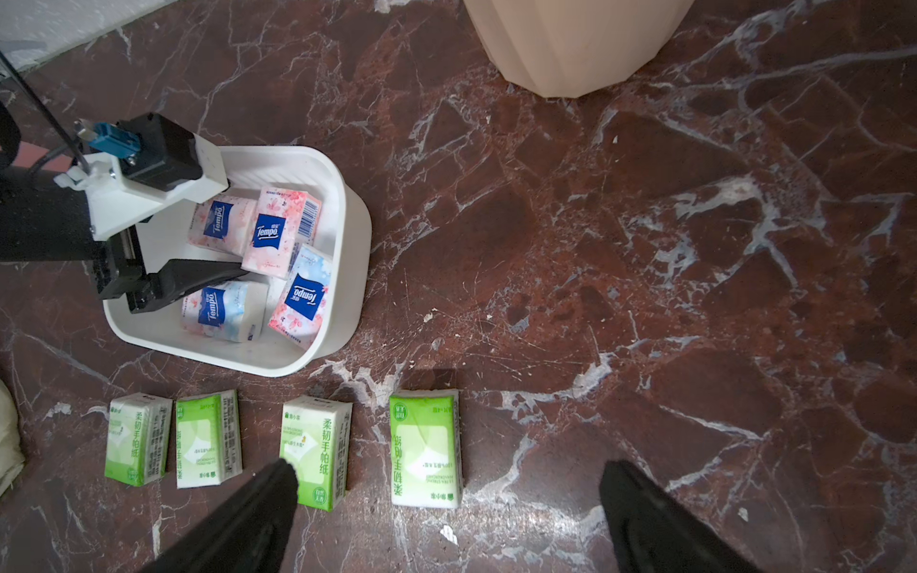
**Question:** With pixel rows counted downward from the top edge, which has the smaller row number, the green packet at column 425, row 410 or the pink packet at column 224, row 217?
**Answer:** the pink packet

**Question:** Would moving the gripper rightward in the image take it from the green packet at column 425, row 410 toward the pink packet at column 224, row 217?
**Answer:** no

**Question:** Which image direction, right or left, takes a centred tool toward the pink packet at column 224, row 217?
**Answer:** left

